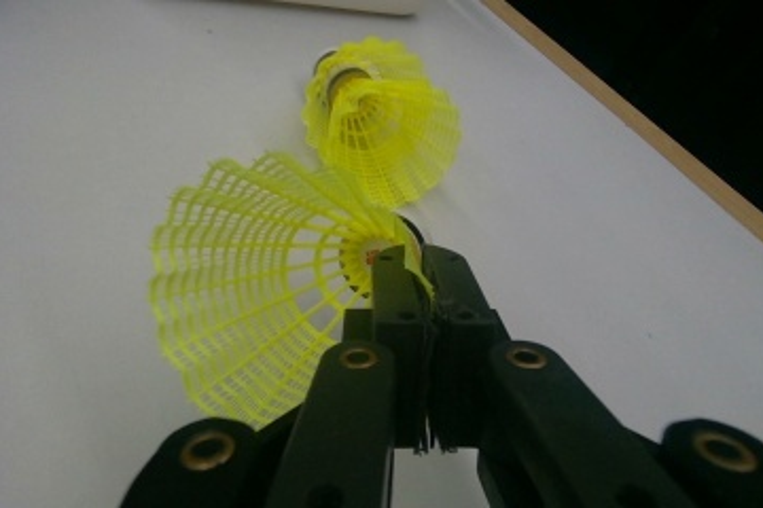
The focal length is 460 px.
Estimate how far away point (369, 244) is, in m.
0.156
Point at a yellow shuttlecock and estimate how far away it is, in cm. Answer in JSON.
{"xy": [378, 115], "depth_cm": 23.4}
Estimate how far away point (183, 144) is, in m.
0.211
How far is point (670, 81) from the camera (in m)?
1.264
